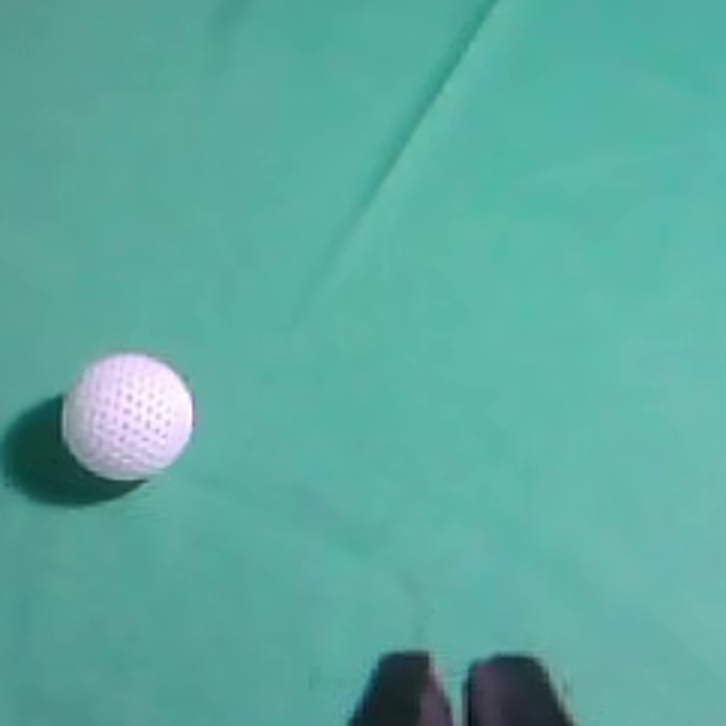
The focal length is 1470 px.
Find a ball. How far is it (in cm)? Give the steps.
Pixel: (130, 406)
Endpoints: (73, 389), (185, 446)
Size in the image = sqrt((185 - 73)^2 + (446 - 389)^2) = 126 px
Actual size ≈ 3.9 cm
Depth = focal length * actual size / size in the image = 1470 * 3.9 / 126 = 45.5 cm
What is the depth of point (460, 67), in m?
0.577
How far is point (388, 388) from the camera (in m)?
0.511
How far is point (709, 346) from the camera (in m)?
0.529
